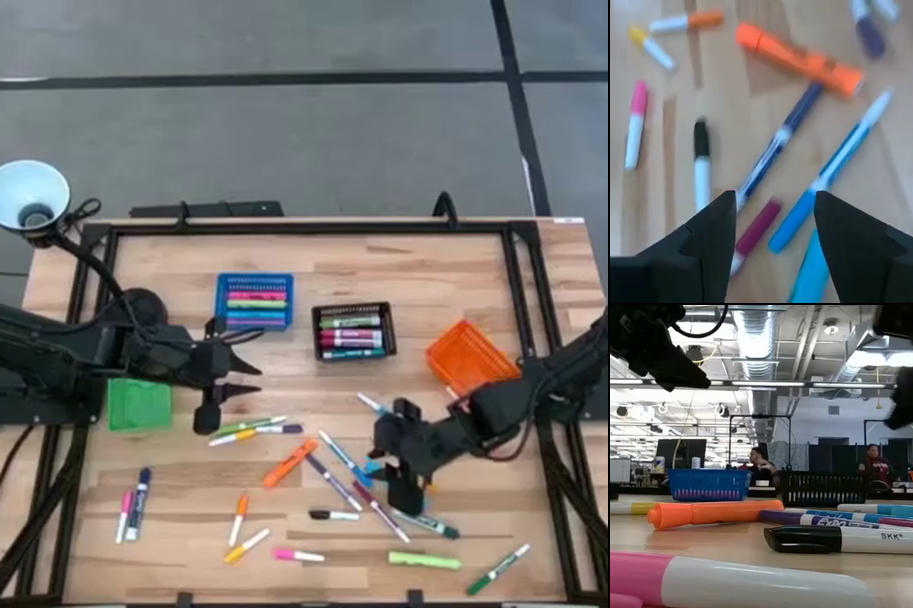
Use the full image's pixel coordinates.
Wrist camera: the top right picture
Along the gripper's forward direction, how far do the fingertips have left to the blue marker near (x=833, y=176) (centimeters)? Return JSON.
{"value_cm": 7.0}

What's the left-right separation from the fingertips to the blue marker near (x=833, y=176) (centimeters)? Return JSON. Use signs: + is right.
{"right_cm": 4.6}

